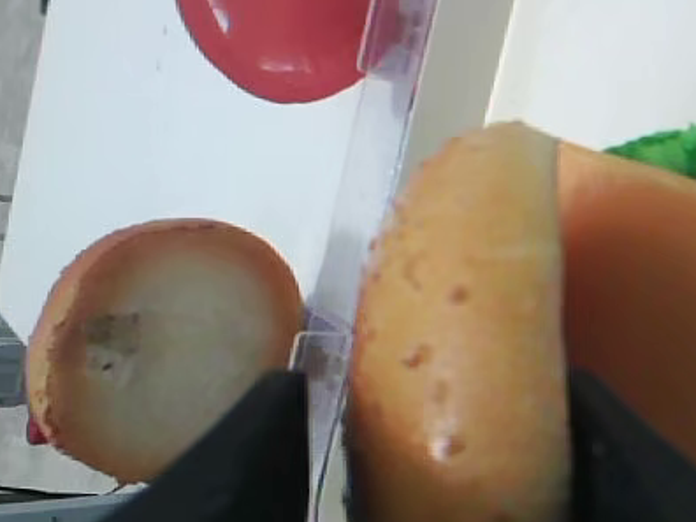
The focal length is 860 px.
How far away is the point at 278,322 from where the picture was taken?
1.013 ft

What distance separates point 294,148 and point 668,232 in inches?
9.51

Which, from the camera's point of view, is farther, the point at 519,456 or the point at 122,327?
the point at 122,327

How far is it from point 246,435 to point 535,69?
191 millimetres

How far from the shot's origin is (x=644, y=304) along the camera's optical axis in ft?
0.48

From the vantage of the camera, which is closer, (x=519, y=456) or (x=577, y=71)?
(x=519, y=456)

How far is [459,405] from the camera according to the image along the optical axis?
3.65 inches

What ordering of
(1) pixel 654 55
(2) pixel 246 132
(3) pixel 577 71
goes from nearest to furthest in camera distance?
(1) pixel 654 55
(3) pixel 577 71
(2) pixel 246 132

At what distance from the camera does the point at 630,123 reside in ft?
0.75

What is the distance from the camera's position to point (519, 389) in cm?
9.3

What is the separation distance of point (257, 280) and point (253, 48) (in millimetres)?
79

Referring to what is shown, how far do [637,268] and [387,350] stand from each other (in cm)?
6.7

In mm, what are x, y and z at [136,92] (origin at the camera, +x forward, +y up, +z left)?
(507, 97, 121)

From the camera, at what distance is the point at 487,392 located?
3.64 inches

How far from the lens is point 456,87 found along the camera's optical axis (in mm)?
266

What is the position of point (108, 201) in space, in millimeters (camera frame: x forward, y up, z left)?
(523, 35, 140)

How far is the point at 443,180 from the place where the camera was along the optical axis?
11.2 cm

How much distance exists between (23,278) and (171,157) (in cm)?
21.4

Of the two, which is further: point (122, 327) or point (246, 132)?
point (246, 132)

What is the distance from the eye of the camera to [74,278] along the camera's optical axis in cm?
28.3

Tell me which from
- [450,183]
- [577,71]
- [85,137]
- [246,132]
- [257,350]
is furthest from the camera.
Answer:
[85,137]

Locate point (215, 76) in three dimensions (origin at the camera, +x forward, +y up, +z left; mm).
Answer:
(433, 92, 65)
